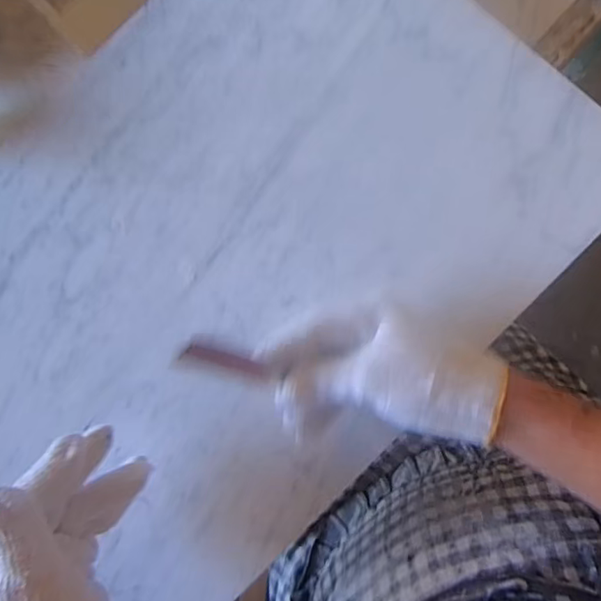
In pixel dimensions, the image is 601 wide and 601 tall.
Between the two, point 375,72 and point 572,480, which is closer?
point 572,480

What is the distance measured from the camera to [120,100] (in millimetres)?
446

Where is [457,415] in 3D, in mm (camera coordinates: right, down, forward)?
(95, 65, 316)

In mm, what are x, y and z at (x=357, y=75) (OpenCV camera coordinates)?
(47, -183, 403)

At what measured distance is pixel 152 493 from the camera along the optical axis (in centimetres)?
43.9

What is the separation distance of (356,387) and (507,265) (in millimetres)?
152

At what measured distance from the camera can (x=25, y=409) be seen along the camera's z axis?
18.27 inches

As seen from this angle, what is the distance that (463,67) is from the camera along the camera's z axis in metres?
0.385

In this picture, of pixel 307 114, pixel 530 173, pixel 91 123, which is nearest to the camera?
pixel 530 173

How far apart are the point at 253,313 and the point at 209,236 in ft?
0.234

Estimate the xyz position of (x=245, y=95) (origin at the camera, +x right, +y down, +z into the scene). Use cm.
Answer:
(-4.3, -17.2, 42.5)

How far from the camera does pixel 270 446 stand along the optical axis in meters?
0.414

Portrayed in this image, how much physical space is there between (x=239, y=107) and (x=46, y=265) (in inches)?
8.10

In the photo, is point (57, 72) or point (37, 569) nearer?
point (37, 569)

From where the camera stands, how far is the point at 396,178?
0.399 m

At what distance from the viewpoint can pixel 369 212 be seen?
402 millimetres

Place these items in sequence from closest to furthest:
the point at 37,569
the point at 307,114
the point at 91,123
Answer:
the point at 37,569
the point at 307,114
the point at 91,123

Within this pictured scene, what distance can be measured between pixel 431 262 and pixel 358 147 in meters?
0.106

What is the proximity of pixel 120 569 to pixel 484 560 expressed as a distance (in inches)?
10.66

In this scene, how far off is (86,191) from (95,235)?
0.038 metres

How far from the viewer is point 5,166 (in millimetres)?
470

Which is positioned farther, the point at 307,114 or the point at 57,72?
the point at 57,72

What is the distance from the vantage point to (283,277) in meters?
0.417
